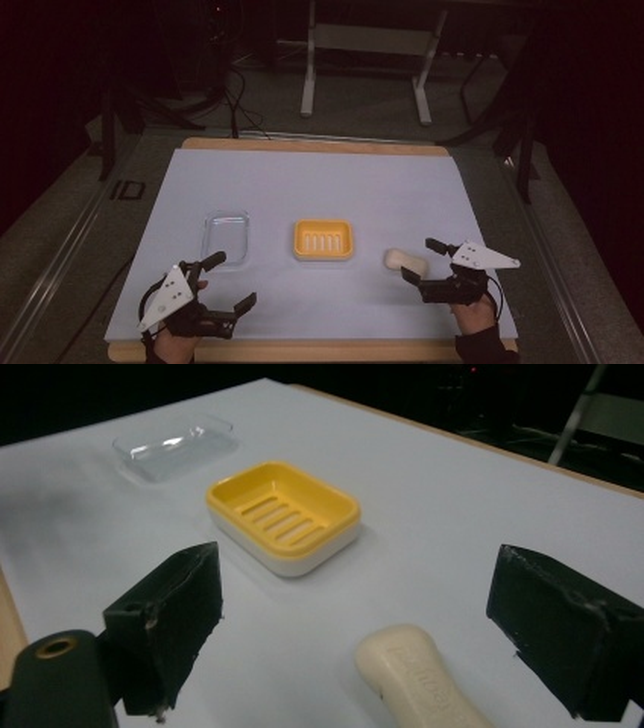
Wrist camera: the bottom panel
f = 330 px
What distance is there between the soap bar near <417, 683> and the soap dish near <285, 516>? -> About 0.194 meters.
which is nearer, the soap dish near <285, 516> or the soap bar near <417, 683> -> The soap bar.
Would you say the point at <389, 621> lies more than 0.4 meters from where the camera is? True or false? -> False.
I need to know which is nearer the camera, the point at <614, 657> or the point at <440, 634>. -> The point at <614, 657>.
